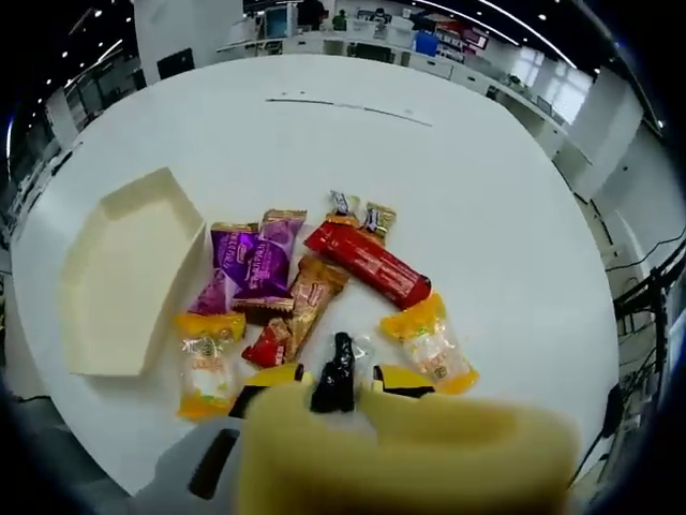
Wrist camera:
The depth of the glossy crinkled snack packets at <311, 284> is 14 centimeters.
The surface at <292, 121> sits 27 centimeters from the camera.
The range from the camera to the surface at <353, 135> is 26 centimeters.
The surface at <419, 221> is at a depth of 20 centimeters.
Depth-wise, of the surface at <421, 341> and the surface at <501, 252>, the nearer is the surface at <421, 341>.
